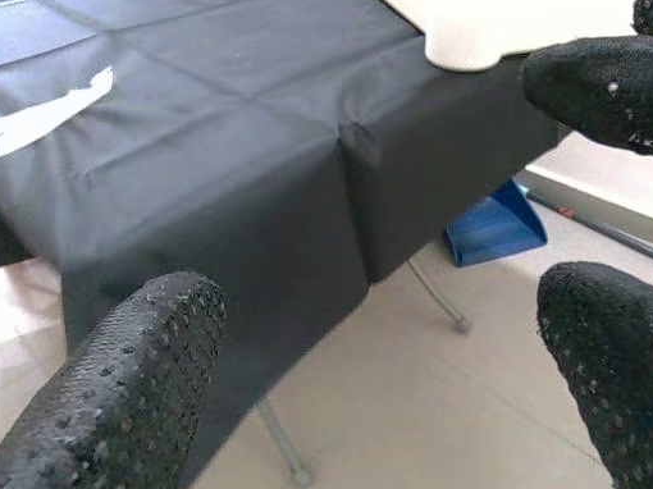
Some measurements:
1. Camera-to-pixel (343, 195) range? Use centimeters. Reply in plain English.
It's 32.4 centimetres away.
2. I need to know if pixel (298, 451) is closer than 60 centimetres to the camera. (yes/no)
No
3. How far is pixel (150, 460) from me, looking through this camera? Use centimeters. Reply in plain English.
The camera is 6.7 centimetres from pixel (150, 460).
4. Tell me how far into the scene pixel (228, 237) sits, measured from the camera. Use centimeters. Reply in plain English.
Close to 28.5 centimetres.
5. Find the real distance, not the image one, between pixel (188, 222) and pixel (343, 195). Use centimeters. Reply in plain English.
9.7 centimetres
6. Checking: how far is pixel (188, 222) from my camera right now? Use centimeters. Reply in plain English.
28.3 centimetres from the camera.
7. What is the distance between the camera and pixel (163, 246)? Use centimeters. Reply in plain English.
Close to 27.0 centimetres.
